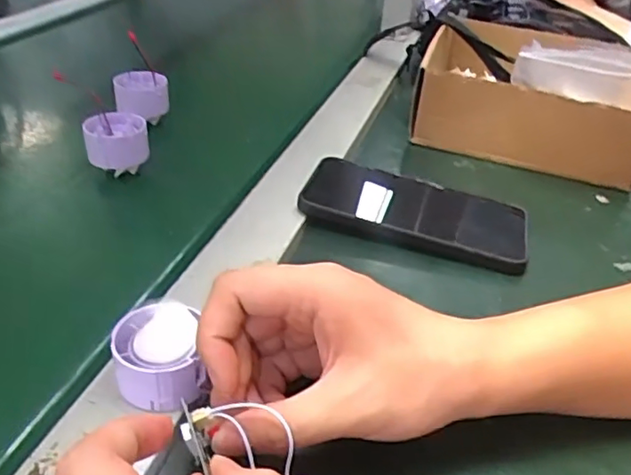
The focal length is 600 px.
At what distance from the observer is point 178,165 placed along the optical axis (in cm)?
156.5

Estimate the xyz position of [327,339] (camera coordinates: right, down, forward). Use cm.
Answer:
(0.5, 4.3, 25.4)

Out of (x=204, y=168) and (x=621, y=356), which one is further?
(x=204, y=168)

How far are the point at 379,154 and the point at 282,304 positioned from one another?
0.986ft

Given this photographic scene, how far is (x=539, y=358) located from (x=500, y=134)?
11.78 inches

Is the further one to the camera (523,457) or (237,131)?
(237,131)

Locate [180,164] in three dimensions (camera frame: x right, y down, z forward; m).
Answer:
(-0.355, -0.193, 1.572)

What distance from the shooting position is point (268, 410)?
244mm

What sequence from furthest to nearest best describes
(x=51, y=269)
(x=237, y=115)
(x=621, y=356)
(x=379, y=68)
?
(x=237, y=115) → (x=51, y=269) → (x=379, y=68) → (x=621, y=356)

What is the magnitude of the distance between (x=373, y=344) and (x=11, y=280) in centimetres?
119.2

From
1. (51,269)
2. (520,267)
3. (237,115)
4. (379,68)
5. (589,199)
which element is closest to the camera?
(520,267)

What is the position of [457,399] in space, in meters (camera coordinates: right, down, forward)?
(0.060, 0.069, 0.253)

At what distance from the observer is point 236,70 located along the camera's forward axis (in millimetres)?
1421

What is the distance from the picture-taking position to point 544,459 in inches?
11.08

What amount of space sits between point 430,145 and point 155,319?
0.34 meters

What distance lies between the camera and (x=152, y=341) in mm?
275

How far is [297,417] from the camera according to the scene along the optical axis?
0.24 meters

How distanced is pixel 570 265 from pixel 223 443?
28.3cm

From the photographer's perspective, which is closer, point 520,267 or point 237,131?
point 520,267

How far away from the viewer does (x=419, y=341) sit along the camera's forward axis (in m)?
0.26

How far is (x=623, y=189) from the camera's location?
515mm

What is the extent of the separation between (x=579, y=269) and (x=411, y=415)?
23.1 centimetres

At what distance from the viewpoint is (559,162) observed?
20.49 inches
